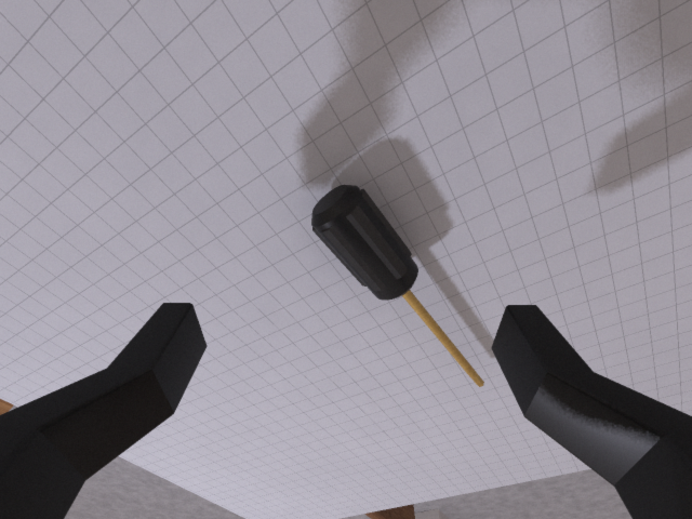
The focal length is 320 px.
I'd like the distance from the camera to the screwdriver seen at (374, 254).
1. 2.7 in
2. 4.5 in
2.
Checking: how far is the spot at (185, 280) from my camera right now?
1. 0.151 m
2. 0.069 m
1.
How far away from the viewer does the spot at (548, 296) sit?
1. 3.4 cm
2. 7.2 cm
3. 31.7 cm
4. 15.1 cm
4.
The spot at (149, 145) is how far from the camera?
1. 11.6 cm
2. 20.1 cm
1.
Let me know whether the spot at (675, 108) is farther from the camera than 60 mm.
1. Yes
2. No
1.
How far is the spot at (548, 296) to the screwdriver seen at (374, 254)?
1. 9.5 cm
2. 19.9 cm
1.
